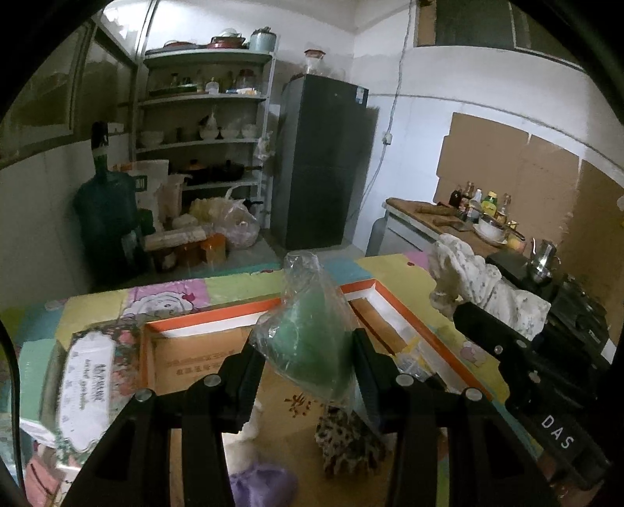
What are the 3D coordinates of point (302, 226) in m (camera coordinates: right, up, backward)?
(-0.059, 0.382, -1.956)

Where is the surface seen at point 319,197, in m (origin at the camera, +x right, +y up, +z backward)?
(0.078, 0.601, -1.875)

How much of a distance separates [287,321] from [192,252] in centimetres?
83.4

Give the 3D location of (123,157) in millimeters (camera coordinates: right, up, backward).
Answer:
(-1177, 723, -1035)

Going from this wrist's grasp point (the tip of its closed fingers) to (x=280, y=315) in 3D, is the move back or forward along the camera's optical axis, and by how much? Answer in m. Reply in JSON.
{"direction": "back", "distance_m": 0.029}

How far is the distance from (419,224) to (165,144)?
1.731 meters

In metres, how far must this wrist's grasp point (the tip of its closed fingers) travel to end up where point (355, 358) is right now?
0.035

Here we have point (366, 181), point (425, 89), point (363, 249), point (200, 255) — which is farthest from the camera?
point (363, 249)

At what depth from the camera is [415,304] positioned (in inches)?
13.32

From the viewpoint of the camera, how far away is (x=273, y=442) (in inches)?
6.17

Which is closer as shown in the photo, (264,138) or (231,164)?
(264,138)

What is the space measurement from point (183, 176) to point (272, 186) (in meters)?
0.990

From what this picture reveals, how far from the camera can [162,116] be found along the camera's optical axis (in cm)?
128.0

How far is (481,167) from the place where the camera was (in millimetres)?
1011

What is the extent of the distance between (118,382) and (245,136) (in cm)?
180.5

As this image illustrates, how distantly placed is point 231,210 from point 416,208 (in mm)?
820

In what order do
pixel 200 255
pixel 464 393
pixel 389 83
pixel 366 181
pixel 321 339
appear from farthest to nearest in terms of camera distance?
1. pixel 366 181
2. pixel 389 83
3. pixel 200 255
4. pixel 321 339
5. pixel 464 393

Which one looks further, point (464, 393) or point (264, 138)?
point (264, 138)

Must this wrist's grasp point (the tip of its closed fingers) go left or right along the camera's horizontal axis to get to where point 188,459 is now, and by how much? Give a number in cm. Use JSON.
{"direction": "left", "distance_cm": 3.0}

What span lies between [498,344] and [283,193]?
187.5 centimetres

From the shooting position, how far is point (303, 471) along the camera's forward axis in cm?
13.8

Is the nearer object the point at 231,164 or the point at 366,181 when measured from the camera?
the point at 231,164

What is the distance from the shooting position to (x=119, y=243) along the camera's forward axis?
0.643 metres

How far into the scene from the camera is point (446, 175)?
125.3 cm

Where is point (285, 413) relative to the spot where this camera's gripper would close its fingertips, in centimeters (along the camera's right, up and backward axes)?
(-2.1, -8.8, -5.2)

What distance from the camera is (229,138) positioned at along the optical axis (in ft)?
4.811

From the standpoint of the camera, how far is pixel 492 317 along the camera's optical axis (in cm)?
10.0
